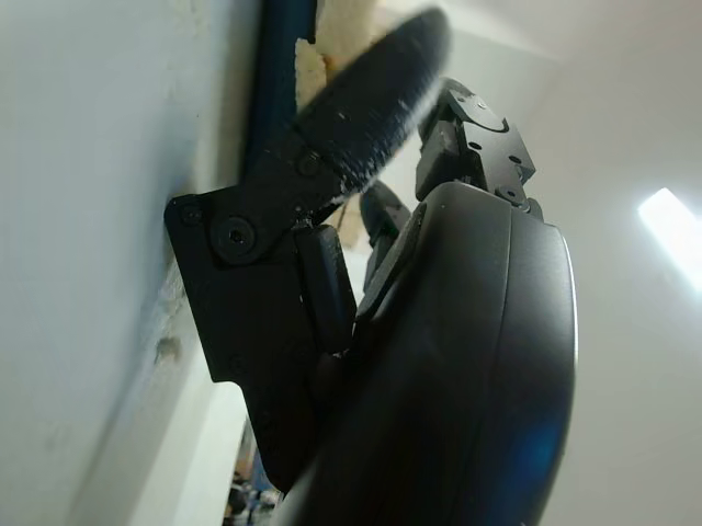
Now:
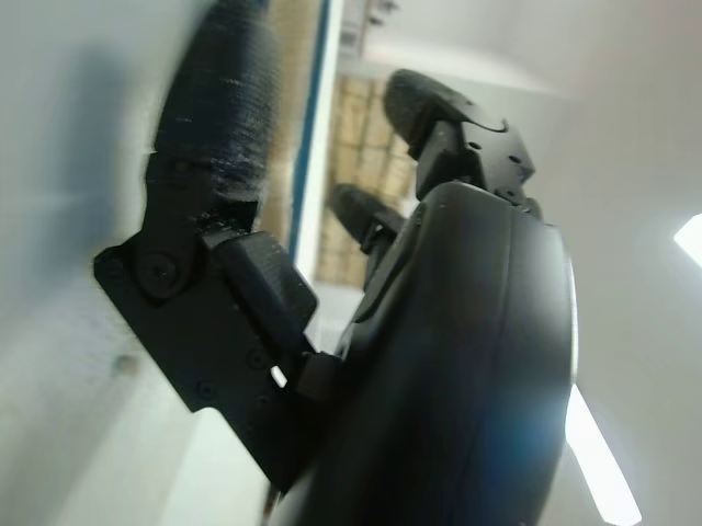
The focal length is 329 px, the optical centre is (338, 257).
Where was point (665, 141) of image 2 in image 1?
[643, 114]
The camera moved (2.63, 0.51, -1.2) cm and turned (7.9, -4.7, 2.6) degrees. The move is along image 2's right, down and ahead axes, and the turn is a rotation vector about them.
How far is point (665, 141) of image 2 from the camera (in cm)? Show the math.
In image 1: (643, 114)
Lens distortion: too large to triangulate
Estimated depth: about 223.8 cm
